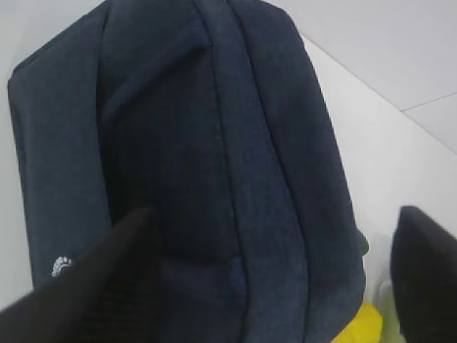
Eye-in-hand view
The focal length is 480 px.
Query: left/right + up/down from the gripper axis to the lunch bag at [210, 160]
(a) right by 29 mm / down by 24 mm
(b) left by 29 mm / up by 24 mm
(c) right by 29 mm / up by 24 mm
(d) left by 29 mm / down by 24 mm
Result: (d) left by 29 mm / down by 24 mm
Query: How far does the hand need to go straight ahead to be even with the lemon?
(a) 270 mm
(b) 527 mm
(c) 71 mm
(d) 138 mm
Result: (a) 270 mm
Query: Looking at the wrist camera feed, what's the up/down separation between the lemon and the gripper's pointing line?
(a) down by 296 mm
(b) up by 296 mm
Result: (a) down by 296 mm
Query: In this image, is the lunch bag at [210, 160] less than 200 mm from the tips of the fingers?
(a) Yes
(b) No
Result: (a) Yes
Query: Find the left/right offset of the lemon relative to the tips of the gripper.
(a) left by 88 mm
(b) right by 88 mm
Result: (b) right by 88 mm
